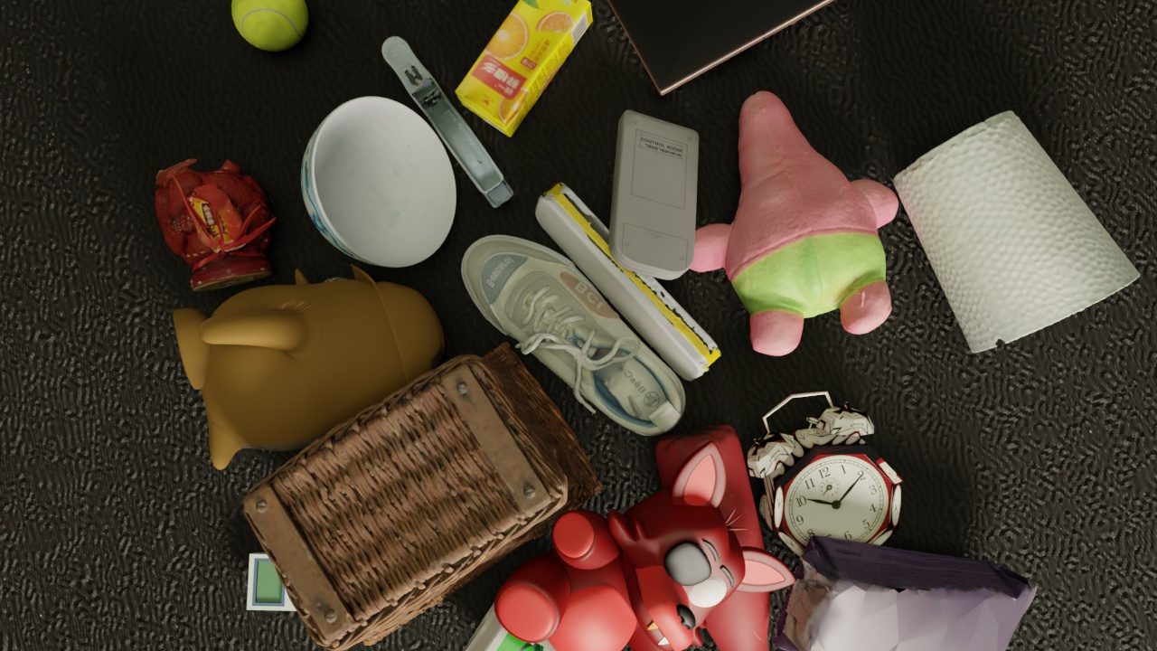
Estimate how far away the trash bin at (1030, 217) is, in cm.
68.4
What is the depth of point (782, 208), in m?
0.66
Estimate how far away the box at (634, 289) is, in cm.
72.7
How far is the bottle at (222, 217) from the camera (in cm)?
73.0
